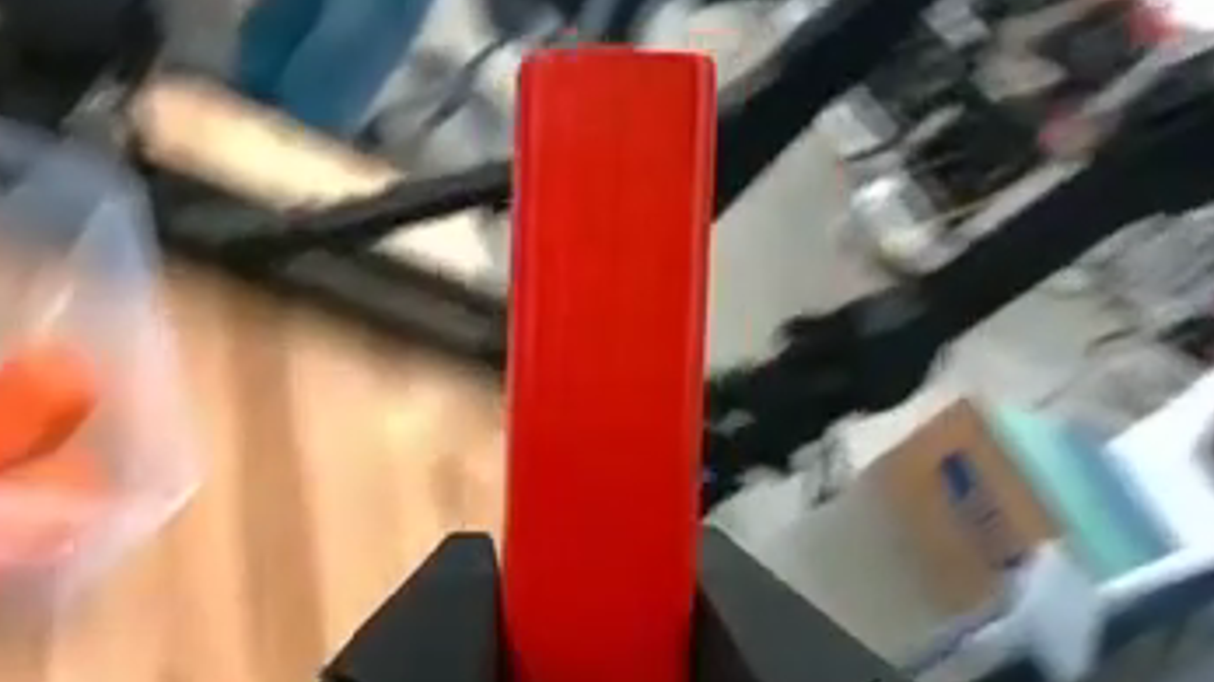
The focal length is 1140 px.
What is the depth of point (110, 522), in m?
0.43
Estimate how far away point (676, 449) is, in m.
0.09
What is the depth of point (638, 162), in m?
0.09
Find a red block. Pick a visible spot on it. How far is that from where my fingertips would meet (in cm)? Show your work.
Where the fingertips would meet: at (577, 593), depth ≈ 11.0 cm
Red block: at (617, 103), depth ≈ 8.5 cm
Forward = object depth − fingertip depth = 8.5 − 11.0 = -2.5 cm
Right of the fingertips ≈ 0.1 cm
Down from the fingertips ≈ -4.1 cm
Distance = √(forward² + right² + down²) = √((-2.5)² + 0.1² + (-4.1)²) = 4.8 cm
